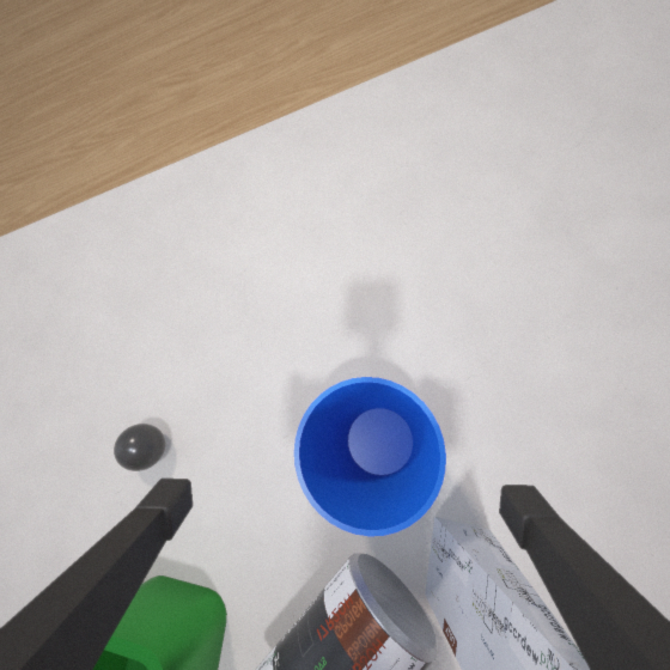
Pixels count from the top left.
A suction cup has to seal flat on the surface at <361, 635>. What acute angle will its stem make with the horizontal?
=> around 76°
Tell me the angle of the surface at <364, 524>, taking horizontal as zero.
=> around 81°
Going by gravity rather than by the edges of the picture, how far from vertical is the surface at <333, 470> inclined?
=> around 7°
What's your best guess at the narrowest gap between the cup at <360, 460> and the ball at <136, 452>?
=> around 15 cm
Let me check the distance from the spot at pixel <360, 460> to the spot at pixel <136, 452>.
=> around 18 cm
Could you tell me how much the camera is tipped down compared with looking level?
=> around 74°
